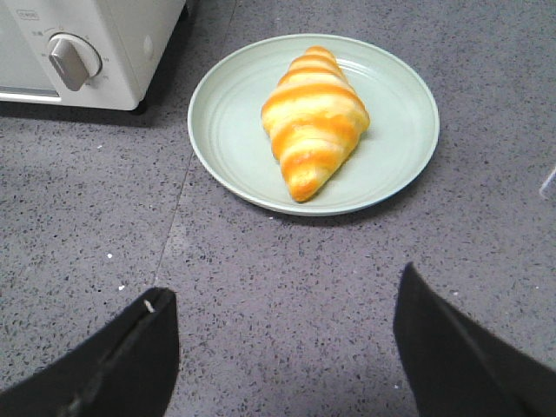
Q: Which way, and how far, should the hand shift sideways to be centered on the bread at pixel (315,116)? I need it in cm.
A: right: 2.5
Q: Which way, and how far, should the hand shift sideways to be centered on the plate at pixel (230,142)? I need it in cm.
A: left: 4.2
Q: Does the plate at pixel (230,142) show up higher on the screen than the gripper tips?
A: yes
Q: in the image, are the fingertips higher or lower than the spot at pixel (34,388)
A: higher
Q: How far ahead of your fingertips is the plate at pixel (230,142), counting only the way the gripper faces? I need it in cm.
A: 24.9
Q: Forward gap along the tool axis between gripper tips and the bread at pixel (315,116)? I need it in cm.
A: 21.4
